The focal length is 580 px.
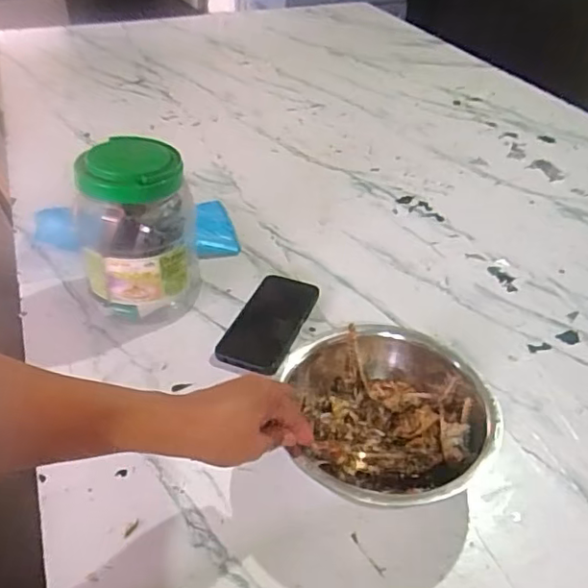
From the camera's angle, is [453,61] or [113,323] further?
[453,61]

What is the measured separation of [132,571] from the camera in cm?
49.6

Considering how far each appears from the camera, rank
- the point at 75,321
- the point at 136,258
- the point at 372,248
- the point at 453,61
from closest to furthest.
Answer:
the point at 136,258 < the point at 75,321 < the point at 372,248 < the point at 453,61

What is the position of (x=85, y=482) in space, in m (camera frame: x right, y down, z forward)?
(-0.199, 0.181, 0.557)

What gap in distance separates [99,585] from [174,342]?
0.29 metres

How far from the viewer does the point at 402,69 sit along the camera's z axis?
1648mm

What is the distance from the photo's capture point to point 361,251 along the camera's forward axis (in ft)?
2.92

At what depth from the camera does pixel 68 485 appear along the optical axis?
55.4cm

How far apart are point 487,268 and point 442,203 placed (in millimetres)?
191

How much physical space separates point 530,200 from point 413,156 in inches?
9.30

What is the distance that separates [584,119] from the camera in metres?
1.41

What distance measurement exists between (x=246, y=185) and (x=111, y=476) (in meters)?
0.60

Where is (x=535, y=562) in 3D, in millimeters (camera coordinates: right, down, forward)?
(215, 239, 518)

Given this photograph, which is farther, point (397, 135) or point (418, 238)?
point (397, 135)

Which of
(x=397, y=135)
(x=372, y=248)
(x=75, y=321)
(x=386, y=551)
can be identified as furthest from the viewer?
(x=397, y=135)

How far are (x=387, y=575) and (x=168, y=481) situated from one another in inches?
8.65

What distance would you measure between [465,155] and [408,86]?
17.95 inches

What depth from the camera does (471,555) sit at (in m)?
0.52

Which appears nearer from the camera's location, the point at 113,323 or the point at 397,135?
the point at 113,323

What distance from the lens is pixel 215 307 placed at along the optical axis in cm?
76.9

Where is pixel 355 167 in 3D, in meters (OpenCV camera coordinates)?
(0.116, -0.240, 1.104)

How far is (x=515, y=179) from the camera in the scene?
43.51 inches

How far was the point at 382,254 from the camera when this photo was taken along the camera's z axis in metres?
0.88
